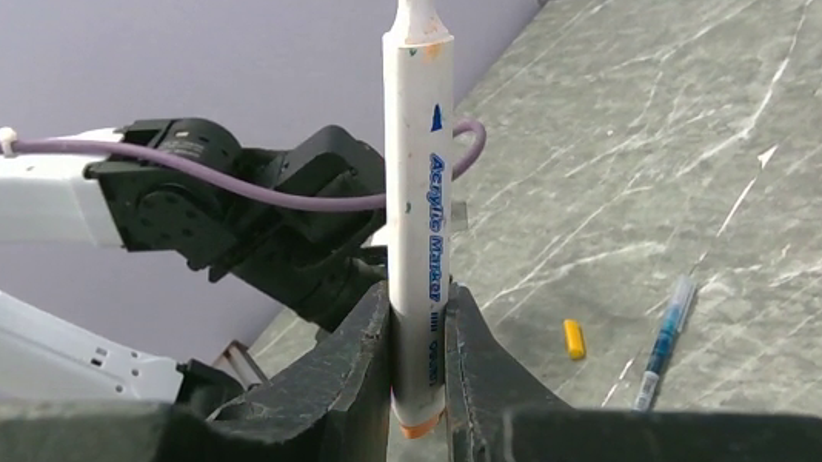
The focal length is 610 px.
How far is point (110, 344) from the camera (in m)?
0.47
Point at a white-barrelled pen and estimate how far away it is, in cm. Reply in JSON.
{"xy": [417, 45], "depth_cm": 9.7}
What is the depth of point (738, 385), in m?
0.38
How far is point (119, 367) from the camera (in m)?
0.47
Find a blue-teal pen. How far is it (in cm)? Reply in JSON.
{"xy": [678, 310], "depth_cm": 43.4}
